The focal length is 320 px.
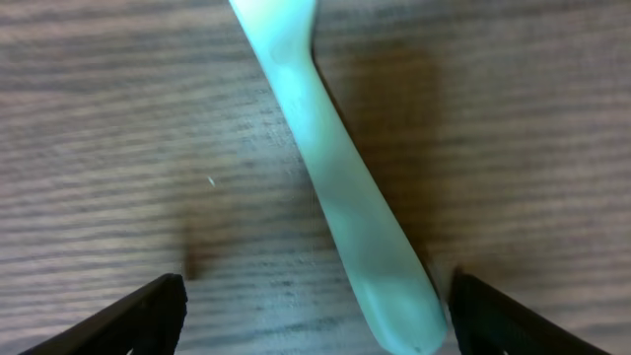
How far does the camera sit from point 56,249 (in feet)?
0.343

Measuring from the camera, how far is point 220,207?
9.6 centimetres

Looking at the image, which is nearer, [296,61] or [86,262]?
[296,61]

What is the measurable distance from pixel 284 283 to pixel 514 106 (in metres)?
0.082

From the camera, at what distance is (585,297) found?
94 mm

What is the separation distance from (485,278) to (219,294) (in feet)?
0.273

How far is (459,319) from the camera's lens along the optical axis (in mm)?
89

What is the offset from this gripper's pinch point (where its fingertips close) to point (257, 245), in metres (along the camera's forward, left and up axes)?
(0.003, 0.017, 0.014)

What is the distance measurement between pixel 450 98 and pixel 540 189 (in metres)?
0.036

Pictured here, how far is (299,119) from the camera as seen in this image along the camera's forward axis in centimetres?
8.5

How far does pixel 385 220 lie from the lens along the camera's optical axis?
90 millimetres

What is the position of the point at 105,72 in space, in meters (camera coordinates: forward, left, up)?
(0.087, 0.057, 0.029)

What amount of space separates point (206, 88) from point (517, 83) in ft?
0.264

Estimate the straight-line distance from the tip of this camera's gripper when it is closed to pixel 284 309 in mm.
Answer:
15

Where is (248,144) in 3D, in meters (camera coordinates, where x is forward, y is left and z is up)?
(0.090, 0.018, 0.009)

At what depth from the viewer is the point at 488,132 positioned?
84 mm

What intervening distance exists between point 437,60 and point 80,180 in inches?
4.26

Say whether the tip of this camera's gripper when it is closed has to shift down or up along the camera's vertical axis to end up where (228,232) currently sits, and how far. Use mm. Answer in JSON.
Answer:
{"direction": "up", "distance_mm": 18}

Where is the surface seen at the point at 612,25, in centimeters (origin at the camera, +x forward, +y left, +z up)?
(7.5, -7.1, 3.6)

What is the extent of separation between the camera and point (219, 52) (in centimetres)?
8.4

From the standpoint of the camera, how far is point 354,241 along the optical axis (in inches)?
3.63

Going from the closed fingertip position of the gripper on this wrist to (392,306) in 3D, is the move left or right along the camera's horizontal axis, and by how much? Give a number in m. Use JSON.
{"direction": "right", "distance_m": 0.024}

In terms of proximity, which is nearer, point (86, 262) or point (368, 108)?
point (368, 108)

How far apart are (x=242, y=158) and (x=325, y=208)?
28mm
